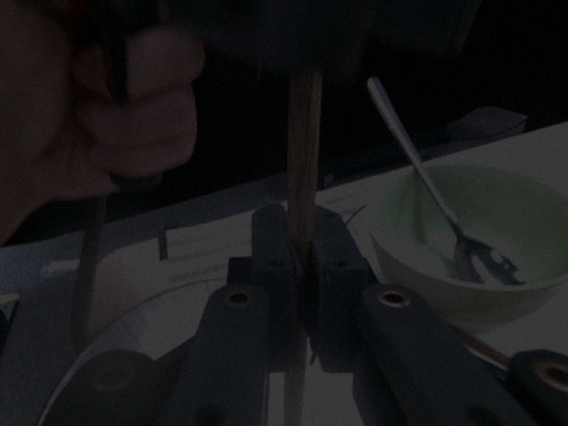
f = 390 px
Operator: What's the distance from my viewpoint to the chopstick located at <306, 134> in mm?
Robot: About 87 mm
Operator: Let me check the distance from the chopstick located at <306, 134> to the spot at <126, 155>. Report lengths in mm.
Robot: About 101 mm
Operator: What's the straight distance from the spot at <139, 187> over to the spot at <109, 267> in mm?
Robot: About 212 mm
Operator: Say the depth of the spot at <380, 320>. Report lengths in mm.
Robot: About 67 mm
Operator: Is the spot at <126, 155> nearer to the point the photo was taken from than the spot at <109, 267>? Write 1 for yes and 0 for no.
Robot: 1
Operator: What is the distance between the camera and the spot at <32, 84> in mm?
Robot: About 134 mm
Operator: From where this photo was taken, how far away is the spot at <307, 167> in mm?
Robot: About 89 mm
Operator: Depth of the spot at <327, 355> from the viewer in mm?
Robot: About 81 mm
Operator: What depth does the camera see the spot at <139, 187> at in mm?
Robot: About 176 mm
